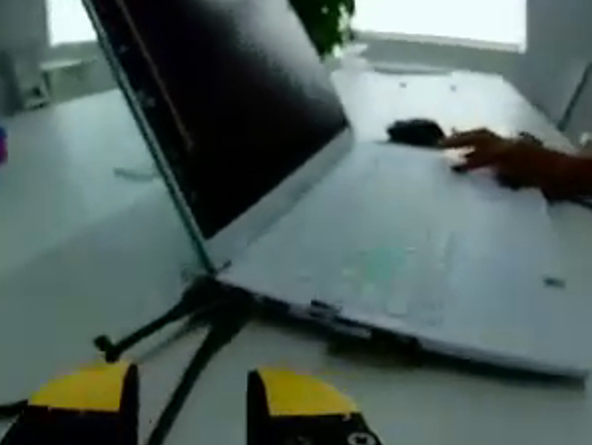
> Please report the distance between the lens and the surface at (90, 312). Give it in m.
Approximately 0.241 m.
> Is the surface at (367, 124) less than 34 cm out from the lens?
No.
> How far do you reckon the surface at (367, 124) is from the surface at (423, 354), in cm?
Looks like 58.5 cm.
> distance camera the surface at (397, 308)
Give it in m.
Maybe 0.236 m.
